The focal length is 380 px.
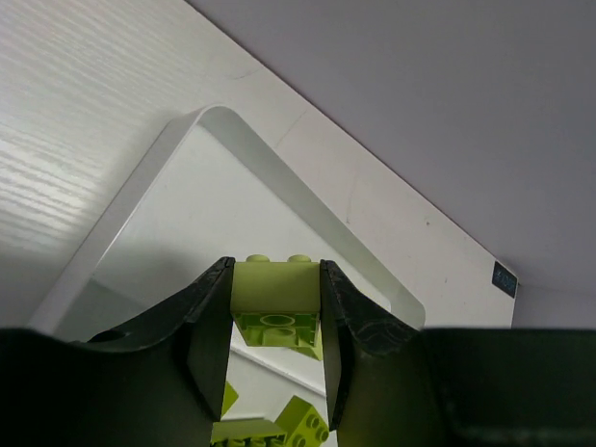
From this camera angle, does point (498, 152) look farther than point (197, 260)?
Yes

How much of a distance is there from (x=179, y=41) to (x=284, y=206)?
0.390ft

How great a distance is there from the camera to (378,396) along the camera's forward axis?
54 millimetres

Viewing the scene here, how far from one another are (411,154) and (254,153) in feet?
0.483

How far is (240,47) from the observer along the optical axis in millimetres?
234

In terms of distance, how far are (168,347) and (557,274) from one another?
2.017ft

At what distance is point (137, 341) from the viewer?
0.069m

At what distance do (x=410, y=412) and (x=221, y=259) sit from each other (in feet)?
0.346

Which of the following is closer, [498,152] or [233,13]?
[233,13]

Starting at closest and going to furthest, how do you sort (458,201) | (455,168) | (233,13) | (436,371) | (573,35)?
1. (436,371)
2. (573,35)
3. (233,13)
4. (455,168)
5. (458,201)

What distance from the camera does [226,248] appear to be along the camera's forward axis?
0.231 metres

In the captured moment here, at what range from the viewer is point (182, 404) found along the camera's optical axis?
0.075 metres

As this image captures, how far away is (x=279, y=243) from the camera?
10.25 inches

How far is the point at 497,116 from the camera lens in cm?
23.6

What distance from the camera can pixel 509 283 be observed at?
1.915ft

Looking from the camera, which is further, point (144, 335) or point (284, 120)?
point (284, 120)

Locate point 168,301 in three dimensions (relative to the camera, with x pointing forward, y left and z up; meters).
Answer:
(0.099, 0.034, -0.020)

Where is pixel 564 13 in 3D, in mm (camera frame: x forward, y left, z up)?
(159, -111, 88)

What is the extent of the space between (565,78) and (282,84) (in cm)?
16.2

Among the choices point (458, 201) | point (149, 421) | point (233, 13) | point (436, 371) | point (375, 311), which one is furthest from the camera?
point (458, 201)

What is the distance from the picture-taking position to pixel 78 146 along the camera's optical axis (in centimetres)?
17.5

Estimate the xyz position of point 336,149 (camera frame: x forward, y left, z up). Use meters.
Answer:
(0.299, -0.030, 0.058)

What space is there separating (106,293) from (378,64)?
0.632ft
